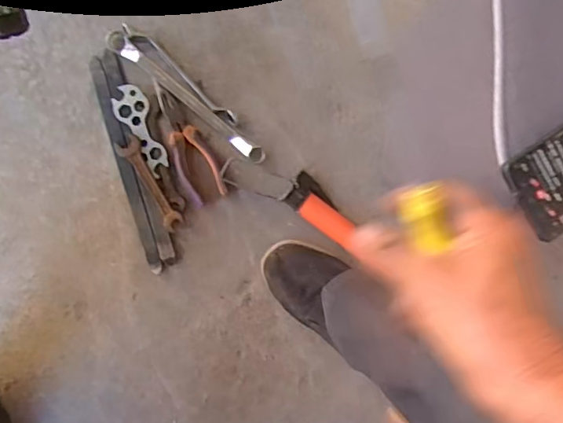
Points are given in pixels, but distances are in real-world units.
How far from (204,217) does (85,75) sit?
23.1cm

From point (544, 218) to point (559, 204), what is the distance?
0.71 inches

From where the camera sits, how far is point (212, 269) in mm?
720

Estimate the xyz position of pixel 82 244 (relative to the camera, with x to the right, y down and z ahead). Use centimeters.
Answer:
(-25.8, 4.3, 68.2)

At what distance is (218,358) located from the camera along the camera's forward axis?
72.0 centimetres

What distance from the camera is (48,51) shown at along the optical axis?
653mm

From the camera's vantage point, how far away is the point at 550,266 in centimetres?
79.1

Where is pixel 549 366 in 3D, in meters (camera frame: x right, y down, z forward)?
(0.117, 0.068, 0.231)

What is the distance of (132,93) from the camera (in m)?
0.673

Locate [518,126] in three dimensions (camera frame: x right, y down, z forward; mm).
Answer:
(198, -70, 441)

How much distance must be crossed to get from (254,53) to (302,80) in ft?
0.245

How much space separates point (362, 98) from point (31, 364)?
0.560m

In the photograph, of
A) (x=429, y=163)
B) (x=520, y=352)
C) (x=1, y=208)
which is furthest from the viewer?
(x=429, y=163)

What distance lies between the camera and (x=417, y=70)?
715 millimetres

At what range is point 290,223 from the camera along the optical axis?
73.1cm

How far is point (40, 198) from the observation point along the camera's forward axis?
0.670 m

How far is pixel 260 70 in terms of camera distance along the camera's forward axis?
71.1cm

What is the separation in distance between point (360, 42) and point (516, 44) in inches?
12.06

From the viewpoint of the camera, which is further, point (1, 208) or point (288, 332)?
point (288, 332)

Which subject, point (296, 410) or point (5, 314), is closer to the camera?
point (5, 314)

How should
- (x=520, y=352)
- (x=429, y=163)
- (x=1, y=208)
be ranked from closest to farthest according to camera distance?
(x=520, y=352) → (x=1, y=208) → (x=429, y=163)

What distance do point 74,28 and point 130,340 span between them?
15.88 inches
